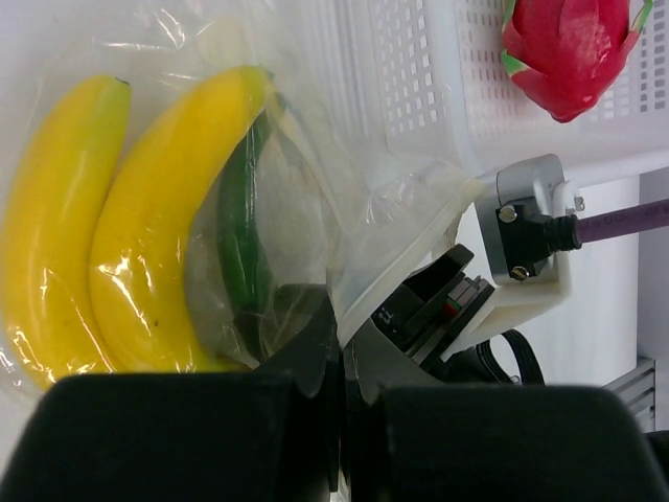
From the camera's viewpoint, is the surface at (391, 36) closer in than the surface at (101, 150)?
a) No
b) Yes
a
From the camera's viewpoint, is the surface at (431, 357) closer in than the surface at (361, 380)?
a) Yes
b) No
b
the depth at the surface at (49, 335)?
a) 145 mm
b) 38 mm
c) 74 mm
a
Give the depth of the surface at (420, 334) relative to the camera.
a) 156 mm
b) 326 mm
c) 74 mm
a
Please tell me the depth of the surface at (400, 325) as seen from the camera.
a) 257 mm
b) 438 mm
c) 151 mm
c
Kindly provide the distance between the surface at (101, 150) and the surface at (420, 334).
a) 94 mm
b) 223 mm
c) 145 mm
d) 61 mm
c
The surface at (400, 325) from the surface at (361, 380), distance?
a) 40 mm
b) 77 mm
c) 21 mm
b
